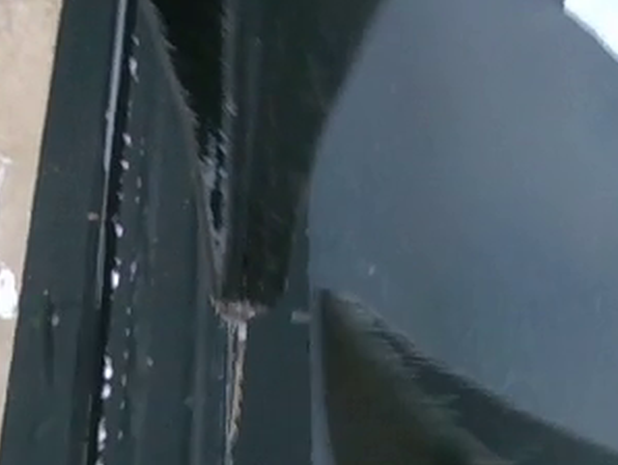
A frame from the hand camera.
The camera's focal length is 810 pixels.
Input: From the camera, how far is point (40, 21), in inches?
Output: 14.7 inches
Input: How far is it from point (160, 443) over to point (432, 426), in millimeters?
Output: 274 millimeters
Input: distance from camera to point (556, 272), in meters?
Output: 0.589 meters
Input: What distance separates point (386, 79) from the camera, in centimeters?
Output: 53.0 centimeters
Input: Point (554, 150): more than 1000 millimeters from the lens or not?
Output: no
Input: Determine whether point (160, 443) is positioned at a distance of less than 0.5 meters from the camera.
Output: yes
